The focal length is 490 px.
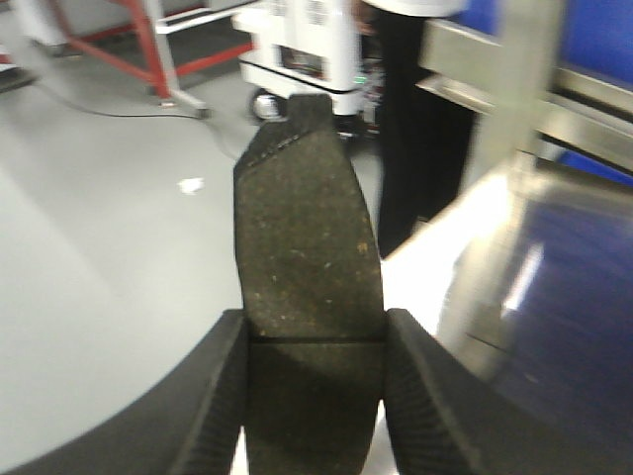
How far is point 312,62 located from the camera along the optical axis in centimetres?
199.8

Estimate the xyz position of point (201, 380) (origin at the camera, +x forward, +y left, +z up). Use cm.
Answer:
(8.5, 2.0, -2.7)

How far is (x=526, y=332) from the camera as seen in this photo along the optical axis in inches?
16.04

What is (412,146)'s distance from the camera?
1.287 metres

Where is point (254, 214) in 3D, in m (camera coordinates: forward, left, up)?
(0.113, 0.014, 0.002)

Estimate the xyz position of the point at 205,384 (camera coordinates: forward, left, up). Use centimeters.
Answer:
(8.3, 1.9, -2.7)

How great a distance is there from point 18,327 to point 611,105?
163.0 cm

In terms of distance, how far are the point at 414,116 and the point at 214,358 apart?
3.972ft

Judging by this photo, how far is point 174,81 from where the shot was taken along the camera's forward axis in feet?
8.757

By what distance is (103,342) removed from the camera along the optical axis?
143.7 cm

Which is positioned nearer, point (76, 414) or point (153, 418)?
point (153, 418)

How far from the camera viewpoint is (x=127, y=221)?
1.896m

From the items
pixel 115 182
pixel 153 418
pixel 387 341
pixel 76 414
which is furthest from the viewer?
pixel 115 182

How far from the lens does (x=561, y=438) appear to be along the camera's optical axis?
0.069 m

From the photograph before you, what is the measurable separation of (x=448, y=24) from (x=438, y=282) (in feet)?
1.282

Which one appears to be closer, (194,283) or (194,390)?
(194,390)

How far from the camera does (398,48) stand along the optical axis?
1137mm

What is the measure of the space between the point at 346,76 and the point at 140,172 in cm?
99.3

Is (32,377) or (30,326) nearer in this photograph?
(32,377)

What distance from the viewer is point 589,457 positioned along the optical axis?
6.4cm

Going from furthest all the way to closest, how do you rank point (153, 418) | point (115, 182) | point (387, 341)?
point (115, 182)
point (387, 341)
point (153, 418)

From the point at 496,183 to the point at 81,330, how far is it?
4.375 ft

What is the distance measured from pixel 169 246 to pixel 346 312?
1730 millimetres
